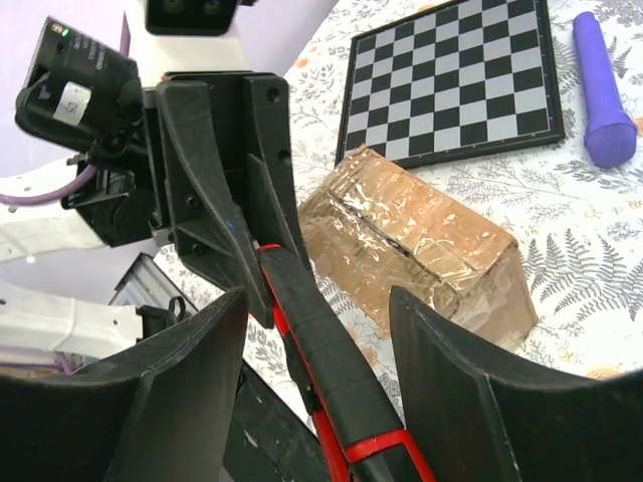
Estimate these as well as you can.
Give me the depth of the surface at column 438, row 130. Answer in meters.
The depth is 0.560m.
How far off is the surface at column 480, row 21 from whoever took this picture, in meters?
Around 0.601m.
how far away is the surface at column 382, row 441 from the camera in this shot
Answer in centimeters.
Maybe 9.7cm.
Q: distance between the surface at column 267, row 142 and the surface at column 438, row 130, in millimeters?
Approximately 419mm.
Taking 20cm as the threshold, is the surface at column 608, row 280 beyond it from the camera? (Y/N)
Y.
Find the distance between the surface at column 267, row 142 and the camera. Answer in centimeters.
20.5cm from the camera.
